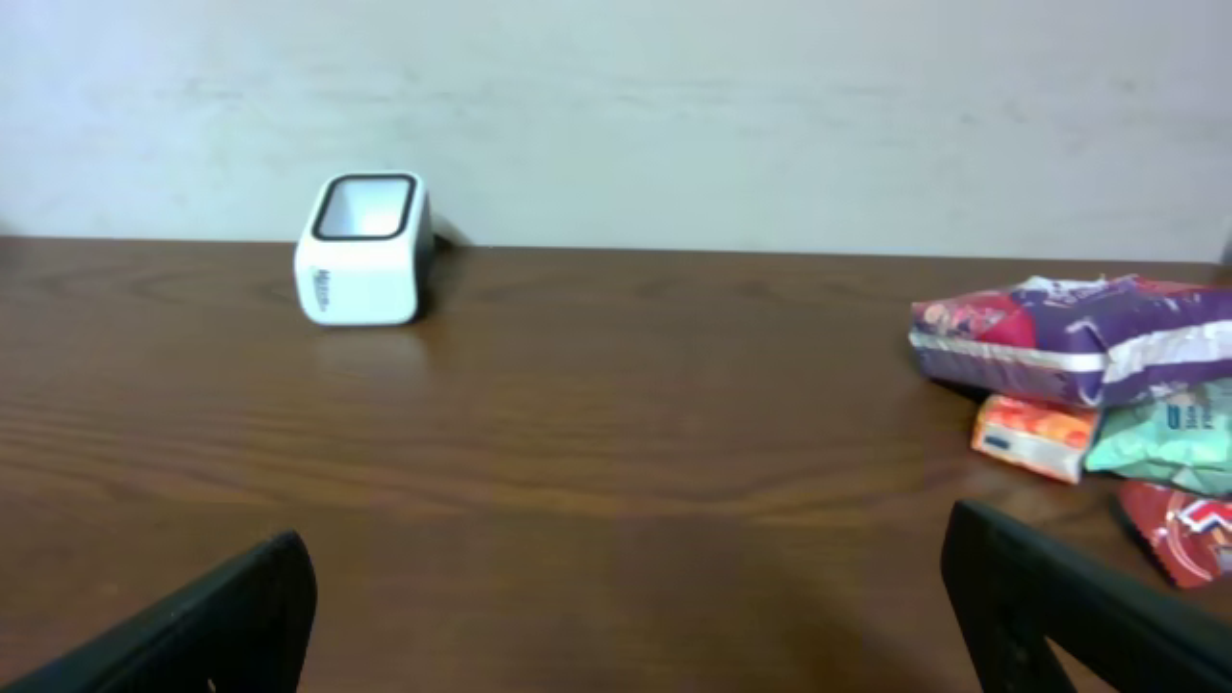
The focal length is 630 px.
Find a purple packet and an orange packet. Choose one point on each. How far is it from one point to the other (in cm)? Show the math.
Purple packet: at (1105, 343), depth ≈ 31.2 cm
Orange packet: at (1036, 434), depth ≈ 34.1 cm
Gap in the image plane ≈ 5.2 cm
Depth gap = 34.1 − 31.2 = 2.9 cm
Distance = √(gap in the image plane² + depth gap²) = √(5.2² + 2.9²) = 6.0 cm
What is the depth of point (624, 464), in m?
0.357
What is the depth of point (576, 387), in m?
0.423
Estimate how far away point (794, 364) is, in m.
0.447
